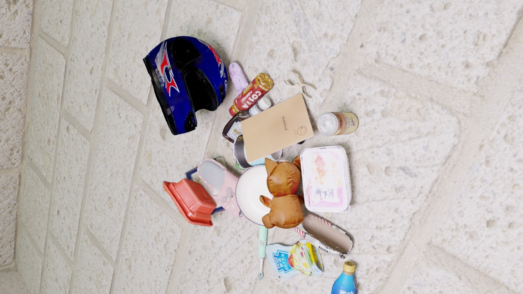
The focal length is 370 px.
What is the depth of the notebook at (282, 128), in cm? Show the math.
Opposite edges: (243, 143), (309, 116)
True span across the line of sight: about 20.2 cm
Span in pixels = sqrt((309 - 243)^2 + (143 - 116)^2) = 71 px
Depth = focal length * true span / span in pixels = 370 * 20.2 / 71 = 105.3 cm
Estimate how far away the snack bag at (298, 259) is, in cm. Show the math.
Opposite edges: (267, 259), (322, 259)
True span across the line of sight: about 16.2 cm
Span in pixels = 322 - 267 = 55 px
Depth = focal length * true span / span in pixels = 370 * 16.2 / 55 = 109.0 cm
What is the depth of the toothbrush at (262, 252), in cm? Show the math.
Opposite edges: (263, 225), (260, 280)
True span across the line of sight: about 17.5 cm
Span in pixels = sqrt((263 - 260)^2 + (280 - 225)^2) = 55 px
Depth = focal length * true span / span in pixels = 370 * 17.5 / 55 = 117.7 cm
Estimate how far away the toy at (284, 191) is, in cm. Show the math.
Opposite edges: (278, 161), (285, 228)
True span across the line of sight: about 18.7 cm
Span in pixels = sqrt((285 - 278)^2 + (228 - 161)^2) = 67 px
Depth = focal length * true span / span in pixels = 370 * 18.7 / 67 = 103.3 cm
